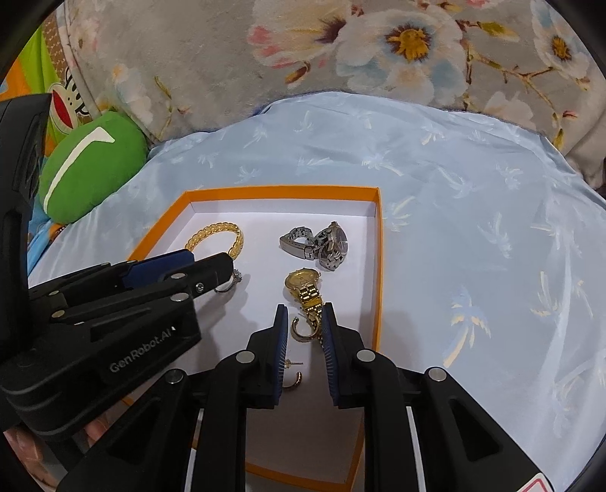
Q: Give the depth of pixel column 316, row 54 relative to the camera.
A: 276 mm
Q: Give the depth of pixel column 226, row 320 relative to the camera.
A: 153 mm
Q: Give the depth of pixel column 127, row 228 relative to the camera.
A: 267 mm
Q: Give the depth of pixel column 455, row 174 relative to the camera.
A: 218 mm
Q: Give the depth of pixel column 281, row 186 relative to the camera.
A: 206 mm
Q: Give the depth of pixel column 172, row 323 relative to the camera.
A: 70 mm
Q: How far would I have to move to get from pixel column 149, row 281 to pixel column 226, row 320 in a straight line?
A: 60 mm
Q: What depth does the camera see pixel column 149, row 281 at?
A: 126 mm
